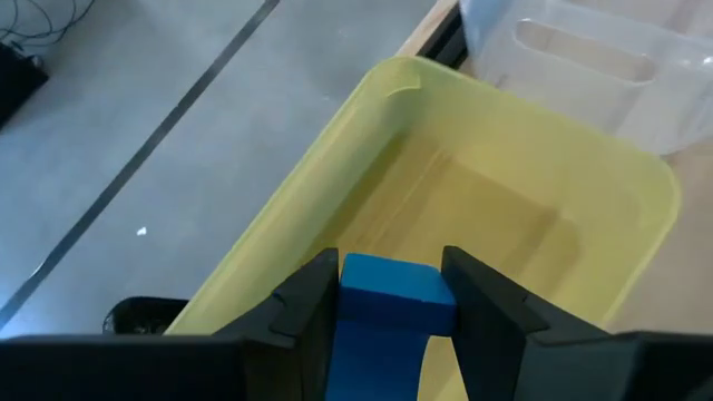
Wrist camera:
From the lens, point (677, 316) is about 155 millimetres away.
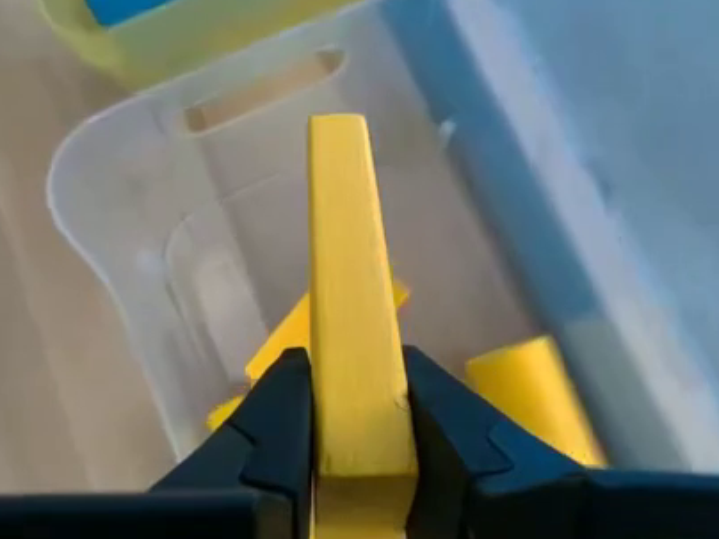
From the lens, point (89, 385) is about 221 millimetres away.
